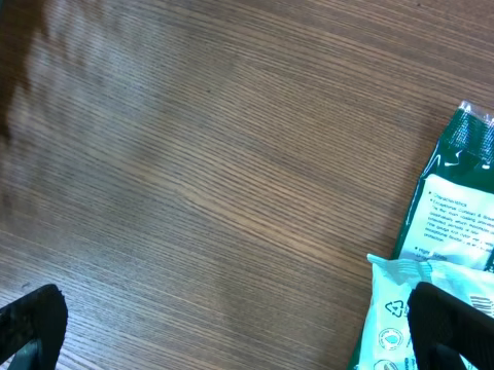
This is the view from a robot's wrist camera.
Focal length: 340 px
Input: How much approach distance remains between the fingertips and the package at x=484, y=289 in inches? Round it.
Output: 3 in
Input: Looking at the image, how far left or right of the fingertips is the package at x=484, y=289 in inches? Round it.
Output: right 5 in
